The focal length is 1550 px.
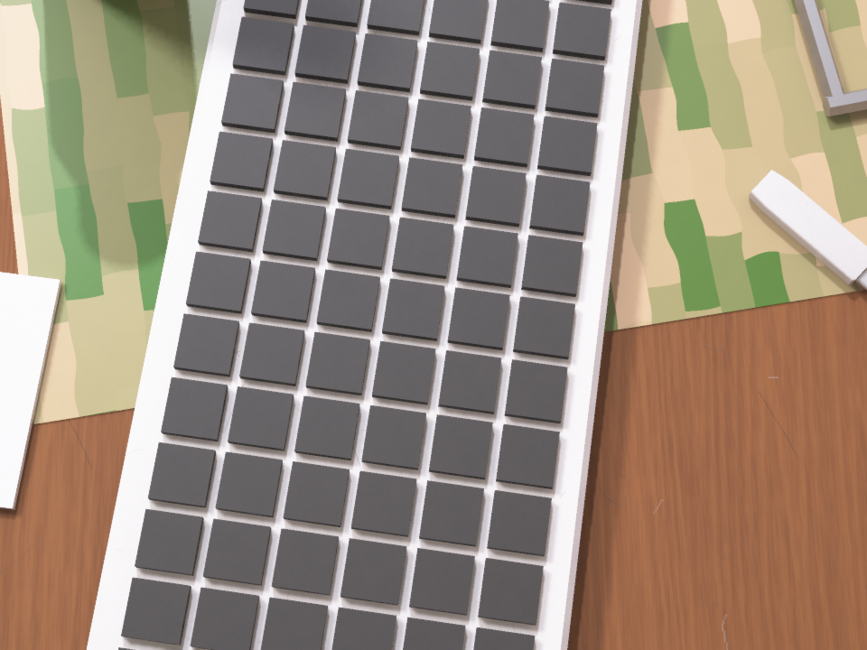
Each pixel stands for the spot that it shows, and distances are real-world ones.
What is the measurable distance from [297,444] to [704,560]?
0.121 m

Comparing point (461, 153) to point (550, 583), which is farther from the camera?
point (461, 153)

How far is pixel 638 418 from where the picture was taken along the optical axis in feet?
1.491

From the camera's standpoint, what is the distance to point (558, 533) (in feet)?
1.412

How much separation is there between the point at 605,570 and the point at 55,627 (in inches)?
6.16

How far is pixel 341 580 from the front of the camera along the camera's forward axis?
426mm

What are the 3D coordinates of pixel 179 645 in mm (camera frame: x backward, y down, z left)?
(-420, 87, 69)

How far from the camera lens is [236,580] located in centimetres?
42.3

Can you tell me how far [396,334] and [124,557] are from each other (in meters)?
0.098

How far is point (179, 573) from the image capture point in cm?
42.6

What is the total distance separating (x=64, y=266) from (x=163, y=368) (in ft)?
0.166

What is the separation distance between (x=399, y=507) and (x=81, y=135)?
15.5cm

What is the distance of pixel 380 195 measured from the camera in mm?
454

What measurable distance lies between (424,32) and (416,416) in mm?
121

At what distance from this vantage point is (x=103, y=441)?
0.451 meters

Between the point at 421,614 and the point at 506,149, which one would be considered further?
the point at 506,149

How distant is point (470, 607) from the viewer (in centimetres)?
42.4

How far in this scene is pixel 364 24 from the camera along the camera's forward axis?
1.551 ft

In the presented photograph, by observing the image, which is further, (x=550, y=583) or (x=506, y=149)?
(x=506, y=149)

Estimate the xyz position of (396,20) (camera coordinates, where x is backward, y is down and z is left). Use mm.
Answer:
(-470, -93, 11)

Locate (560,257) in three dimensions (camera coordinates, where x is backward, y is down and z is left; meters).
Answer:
(-0.450, -0.020, -0.037)
